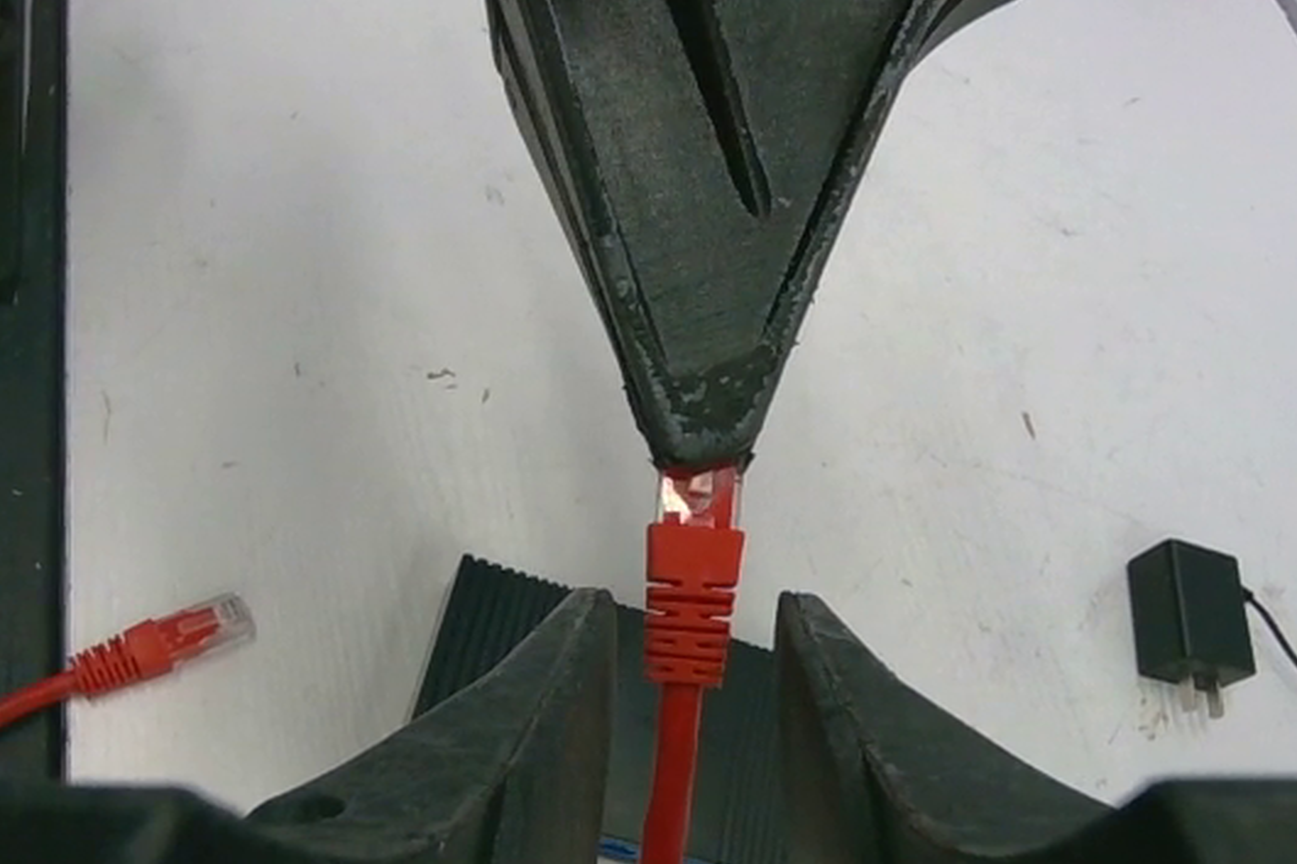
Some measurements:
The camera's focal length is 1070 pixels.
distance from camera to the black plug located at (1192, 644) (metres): 0.38
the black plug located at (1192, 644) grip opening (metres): 0.04
